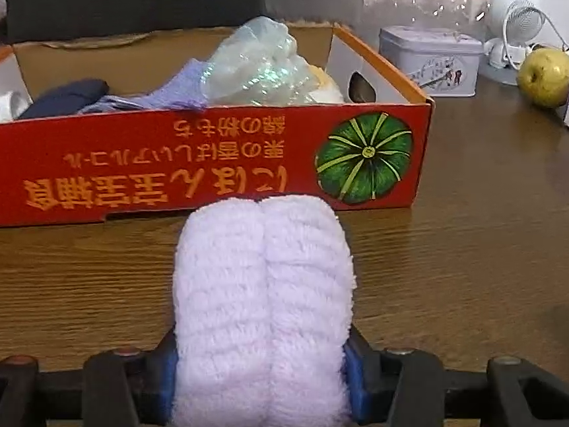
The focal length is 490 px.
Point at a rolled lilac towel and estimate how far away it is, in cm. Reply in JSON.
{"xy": [263, 297], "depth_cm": 12.4}
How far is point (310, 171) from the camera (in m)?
0.275
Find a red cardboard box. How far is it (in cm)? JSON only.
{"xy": [162, 171], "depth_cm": 26.4}
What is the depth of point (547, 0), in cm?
57.8
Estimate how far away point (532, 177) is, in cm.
34.1
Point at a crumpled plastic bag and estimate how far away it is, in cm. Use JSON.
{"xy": [260, 66], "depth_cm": 25.0}
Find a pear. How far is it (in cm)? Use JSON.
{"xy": [544, 75], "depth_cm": 45.4}
